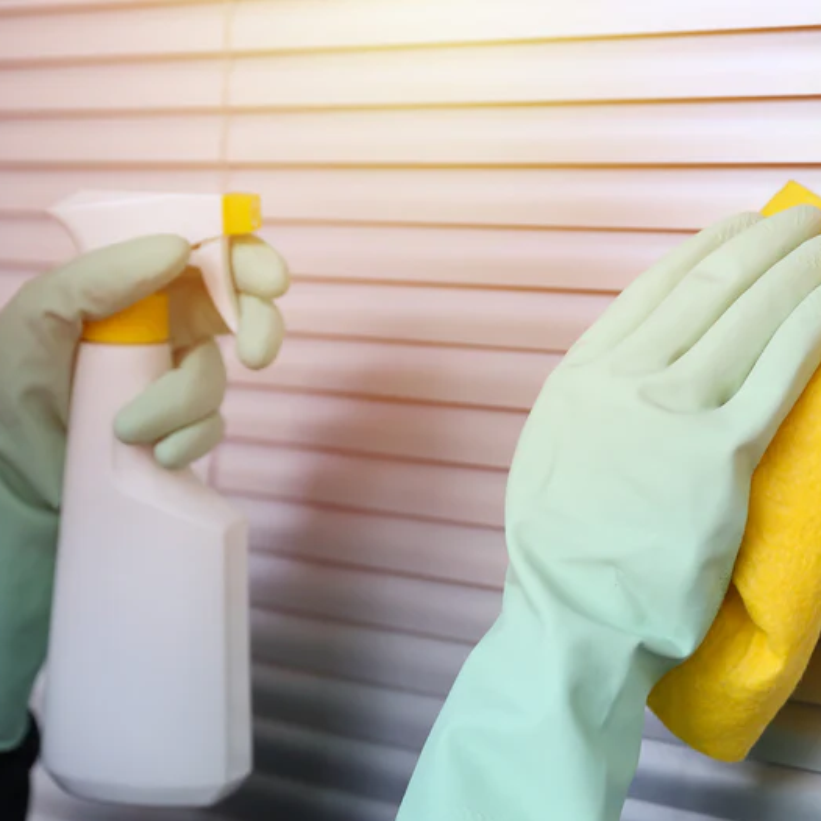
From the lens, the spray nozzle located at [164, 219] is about 23 inches away.
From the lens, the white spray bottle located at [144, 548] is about 24 inches away.
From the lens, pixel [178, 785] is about 24 inches away.
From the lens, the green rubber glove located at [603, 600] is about 20 inches away.
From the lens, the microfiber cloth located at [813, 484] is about 20 inches away.
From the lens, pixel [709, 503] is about 20 inches away.
